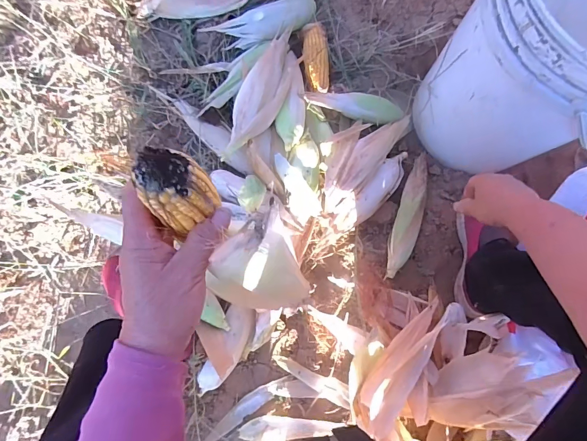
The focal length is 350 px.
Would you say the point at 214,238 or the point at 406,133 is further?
the point at 406,133

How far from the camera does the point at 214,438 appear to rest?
701 mm

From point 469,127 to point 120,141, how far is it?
2.173ft

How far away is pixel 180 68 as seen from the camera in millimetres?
738

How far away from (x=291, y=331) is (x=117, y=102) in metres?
0.592

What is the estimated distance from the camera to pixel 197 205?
0.779 feet

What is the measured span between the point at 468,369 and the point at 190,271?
1.638ft

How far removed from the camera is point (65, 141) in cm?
73.6

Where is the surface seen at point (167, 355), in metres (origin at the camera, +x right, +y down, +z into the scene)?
(-0.087, 0.093, 0.244)

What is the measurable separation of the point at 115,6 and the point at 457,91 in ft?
2.312

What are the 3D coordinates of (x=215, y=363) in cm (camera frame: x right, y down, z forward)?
(-14.4, 26.5, 65.6)

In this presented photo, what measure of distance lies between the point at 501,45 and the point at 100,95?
28.18 inches

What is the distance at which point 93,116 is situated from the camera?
732mm

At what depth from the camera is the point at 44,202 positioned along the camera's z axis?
2.392 ft

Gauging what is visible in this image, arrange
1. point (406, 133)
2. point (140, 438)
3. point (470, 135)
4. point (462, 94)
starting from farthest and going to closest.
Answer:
point (406, 133) → point (470, 135) → point (462, 94) → point (140, 438)

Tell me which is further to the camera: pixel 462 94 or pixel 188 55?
pixel 188 55

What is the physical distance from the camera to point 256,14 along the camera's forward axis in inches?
29.02

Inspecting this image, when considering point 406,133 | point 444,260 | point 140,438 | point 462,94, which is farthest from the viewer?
point 406,133

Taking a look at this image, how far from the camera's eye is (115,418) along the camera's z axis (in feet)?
0.773

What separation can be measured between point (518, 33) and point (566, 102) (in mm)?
106

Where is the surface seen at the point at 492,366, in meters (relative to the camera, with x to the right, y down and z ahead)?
(0.287, 0.211, 0.511)

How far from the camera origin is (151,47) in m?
0.748

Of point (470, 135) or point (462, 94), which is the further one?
point (470, 135)
